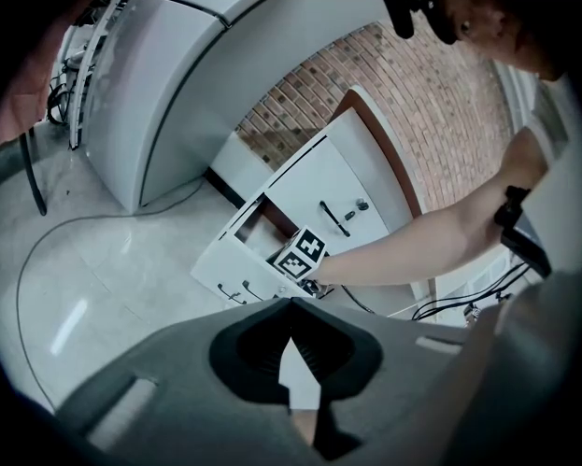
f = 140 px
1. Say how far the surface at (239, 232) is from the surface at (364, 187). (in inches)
They're about 14.0 inches apart.
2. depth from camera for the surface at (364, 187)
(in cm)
Its depth is about 28.8 centimeters.
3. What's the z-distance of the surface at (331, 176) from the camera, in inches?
Roughly 10.4 inches from the viewpoint.
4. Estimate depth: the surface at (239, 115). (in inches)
I'd say 21.4 inches.
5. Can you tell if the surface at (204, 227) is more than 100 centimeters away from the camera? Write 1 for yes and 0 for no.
0
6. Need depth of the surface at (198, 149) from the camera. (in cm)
50.8 centimeters from the camera.
